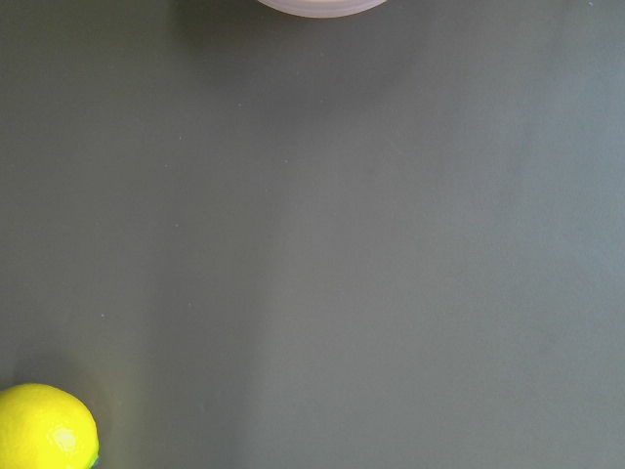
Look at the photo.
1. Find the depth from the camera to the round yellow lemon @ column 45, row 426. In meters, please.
Maybe 0.320 meters.
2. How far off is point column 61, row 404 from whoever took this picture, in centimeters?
33.8 centimeters, roughly.
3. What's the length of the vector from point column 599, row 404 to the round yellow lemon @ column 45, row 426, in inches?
approx 16.7 inches
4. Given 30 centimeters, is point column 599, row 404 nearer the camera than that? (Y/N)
N.
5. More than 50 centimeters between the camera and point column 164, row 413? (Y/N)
N.
